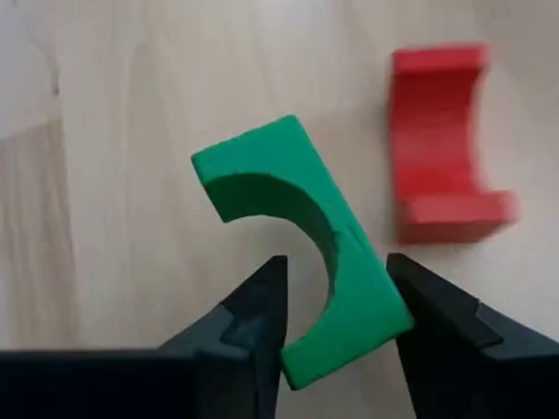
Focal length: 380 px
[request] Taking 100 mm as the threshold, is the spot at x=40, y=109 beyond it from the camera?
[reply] Yes.
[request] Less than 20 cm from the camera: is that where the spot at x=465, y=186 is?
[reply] Yes.
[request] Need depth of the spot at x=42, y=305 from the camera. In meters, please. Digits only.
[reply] 0.151
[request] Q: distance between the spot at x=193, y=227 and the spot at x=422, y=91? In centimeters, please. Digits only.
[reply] 9.5
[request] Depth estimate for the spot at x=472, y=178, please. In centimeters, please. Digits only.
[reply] 12.0
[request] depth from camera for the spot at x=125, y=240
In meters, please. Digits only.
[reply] 0.152
